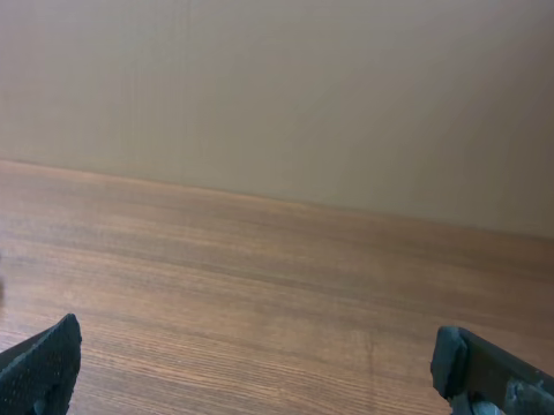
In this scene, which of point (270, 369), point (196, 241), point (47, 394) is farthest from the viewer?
point (196, 241)

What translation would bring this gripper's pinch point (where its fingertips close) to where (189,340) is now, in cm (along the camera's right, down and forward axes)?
(-7.5, 8.5, 23.9)

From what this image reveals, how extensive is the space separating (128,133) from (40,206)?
0.184 m

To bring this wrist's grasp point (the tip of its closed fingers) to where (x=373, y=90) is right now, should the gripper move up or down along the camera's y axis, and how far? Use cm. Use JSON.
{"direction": "up", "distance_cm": 20.6}

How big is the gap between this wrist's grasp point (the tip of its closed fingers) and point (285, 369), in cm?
24.6

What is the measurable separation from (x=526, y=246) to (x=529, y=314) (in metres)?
0.194

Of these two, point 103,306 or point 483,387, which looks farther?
point 103,306

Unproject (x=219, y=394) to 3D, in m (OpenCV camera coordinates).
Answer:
(-0.044, 0.145, 0.288)

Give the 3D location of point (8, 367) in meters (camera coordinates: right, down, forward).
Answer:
(-0.050, 0.030, 0.067)

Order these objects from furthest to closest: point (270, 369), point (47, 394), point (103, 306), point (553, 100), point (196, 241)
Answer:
point (553, 100) → point (196, 241) → point (103, 306) → point (270, 369) → point (47, 394)

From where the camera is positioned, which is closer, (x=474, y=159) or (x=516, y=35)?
(x=516, y=35)

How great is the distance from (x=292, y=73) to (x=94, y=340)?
17.10 inches

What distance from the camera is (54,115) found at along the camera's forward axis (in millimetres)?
626

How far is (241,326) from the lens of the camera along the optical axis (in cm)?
35.6

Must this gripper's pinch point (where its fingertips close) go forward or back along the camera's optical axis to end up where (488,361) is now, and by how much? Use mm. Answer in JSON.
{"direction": "back", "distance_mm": 17}

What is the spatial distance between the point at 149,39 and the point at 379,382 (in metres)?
0.546

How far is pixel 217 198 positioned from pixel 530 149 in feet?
1.571

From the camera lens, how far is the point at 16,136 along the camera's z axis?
650 mm

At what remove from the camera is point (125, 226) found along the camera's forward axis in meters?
0.499

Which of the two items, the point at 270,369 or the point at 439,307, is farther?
the point at 439,307

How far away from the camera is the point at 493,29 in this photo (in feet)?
1.652

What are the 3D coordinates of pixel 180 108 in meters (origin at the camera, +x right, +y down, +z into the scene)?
(-0.156, -0.159, 0.597)

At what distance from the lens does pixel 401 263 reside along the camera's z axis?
0.495 meters

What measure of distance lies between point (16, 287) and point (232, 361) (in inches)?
9.30

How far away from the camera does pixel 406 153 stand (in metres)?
0.585

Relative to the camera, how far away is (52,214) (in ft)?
1.658

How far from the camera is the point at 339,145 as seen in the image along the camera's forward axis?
1.941 feet
